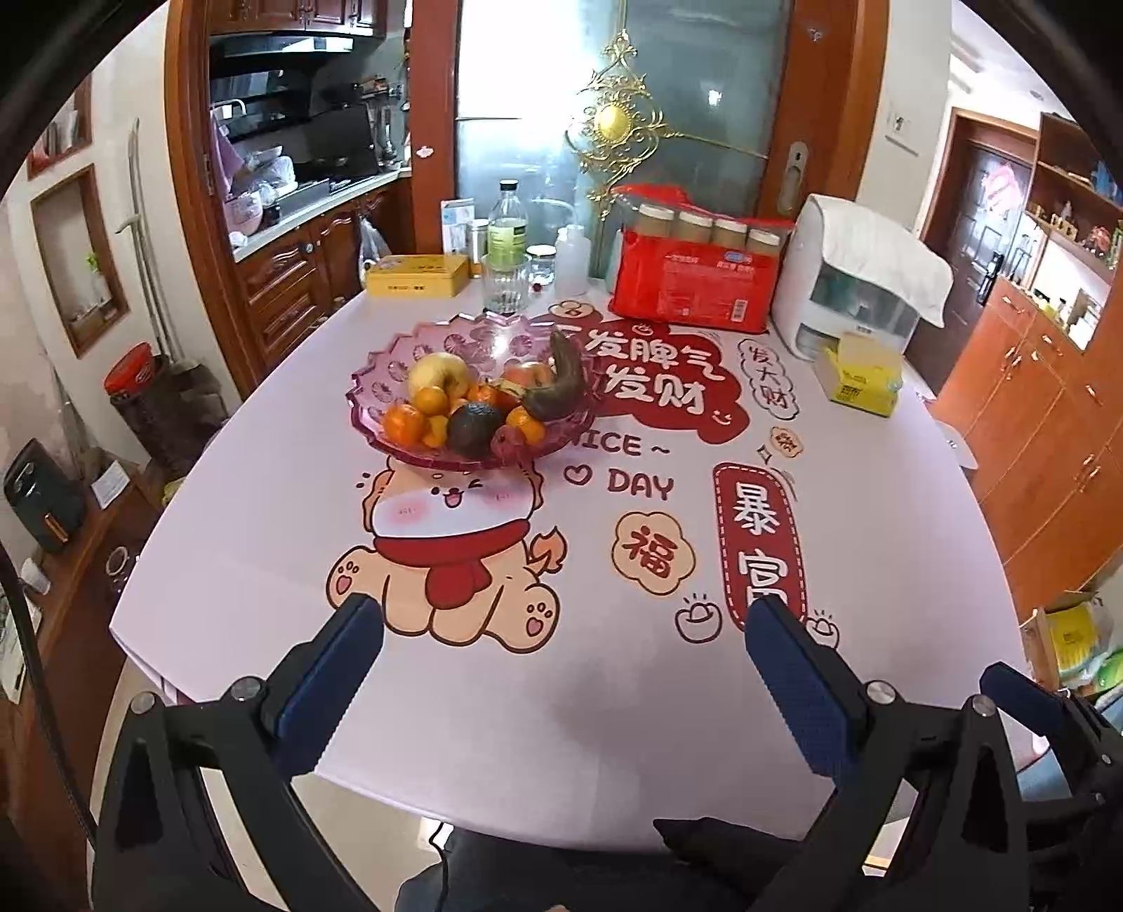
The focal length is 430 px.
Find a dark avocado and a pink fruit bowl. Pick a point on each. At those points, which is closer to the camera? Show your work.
Dark avocado: pixel (474, 422), depth ≈ 40.4 cm
Pink fruit bowl: pixel (489, 343), depth ≈ 53.5 cm
Comparison: 40.4 < 53.5
Closer to the camera: dark avocado
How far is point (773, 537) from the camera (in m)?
0.412
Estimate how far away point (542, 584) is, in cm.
36.6
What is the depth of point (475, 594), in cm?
35.3
